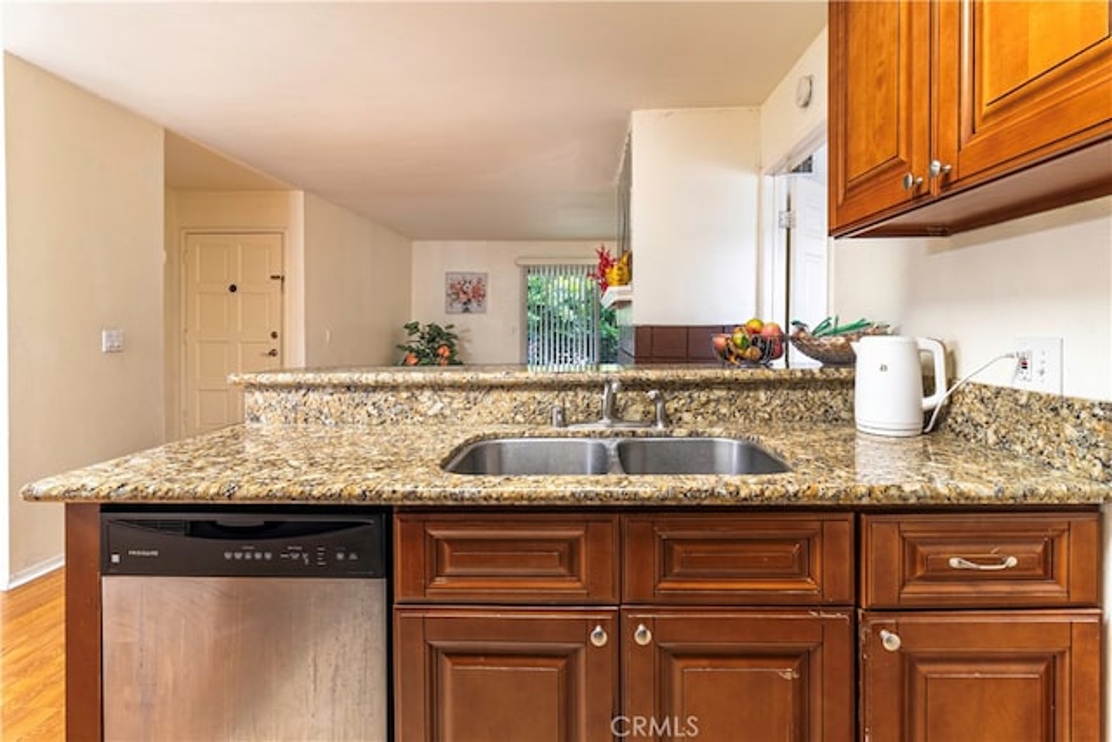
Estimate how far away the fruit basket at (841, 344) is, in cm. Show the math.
Edge pixels: (789, 337), (887, 332)
Actual span ≈ 26.9 cm
Apparent span = sqrt((887 - 789)^2 + (337 - 332)^2) = 98 px
Focal length ≈ 660 px
Distance = focal length * actual span / apparent span = 660 * 26.9 / 98 = 181.2 cm
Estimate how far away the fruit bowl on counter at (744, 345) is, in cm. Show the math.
Edge pixels: (712, 341), (786, 341)
Actual span ≈ 21.8 cm
Apparent span = 786 - 712 = 74 px
Distance = focal length * actual span / apparent span = 660 * 21.8 / 74 = 194.4 cm
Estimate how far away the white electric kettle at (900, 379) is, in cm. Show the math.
Edge pixels: (900, 335), (900, 437)
Actual span ≈ 23.5 cm
Apparent span = 437 - 335 = 102 px
Distance = focal length * actual span / apparent span = 660 * 23.5 / 102 = 152.1 cm
